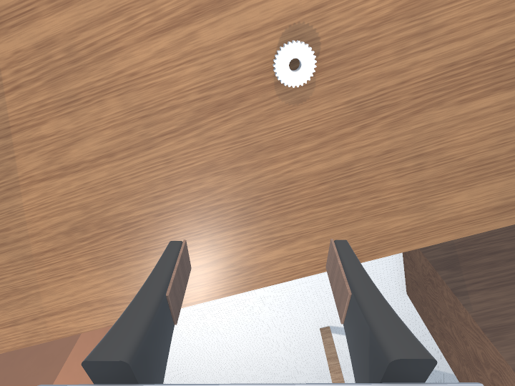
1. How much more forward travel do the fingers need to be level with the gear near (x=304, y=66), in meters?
Approx. 0.267 m.
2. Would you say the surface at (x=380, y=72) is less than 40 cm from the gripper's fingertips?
yes
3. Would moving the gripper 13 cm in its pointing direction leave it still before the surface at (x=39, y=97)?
yes
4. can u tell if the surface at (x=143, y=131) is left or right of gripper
Left, as far as I can tell.
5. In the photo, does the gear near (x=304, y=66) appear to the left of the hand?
no
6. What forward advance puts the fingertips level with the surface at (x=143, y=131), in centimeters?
Still 27.3 cm.
